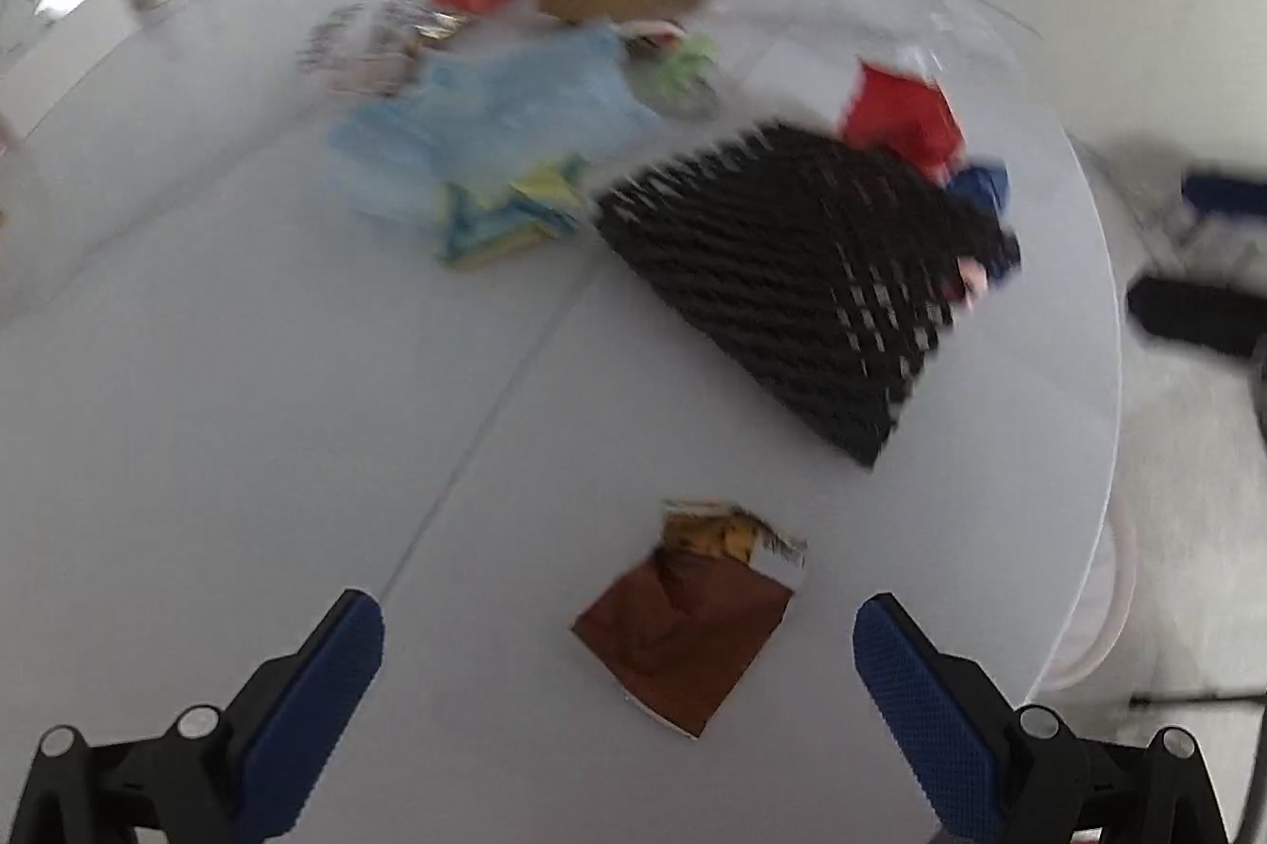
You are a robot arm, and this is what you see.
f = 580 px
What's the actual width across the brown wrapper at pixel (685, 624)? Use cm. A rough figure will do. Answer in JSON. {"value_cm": 7}
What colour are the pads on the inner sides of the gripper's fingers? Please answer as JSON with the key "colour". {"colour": "blue"}
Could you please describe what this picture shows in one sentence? A two-fingered gripper is held over a white table scattered with crumpled wrappers, a light blue sheet-like item and a piece of black mesh.
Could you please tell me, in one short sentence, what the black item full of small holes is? It is a piece of black mesh or netting.
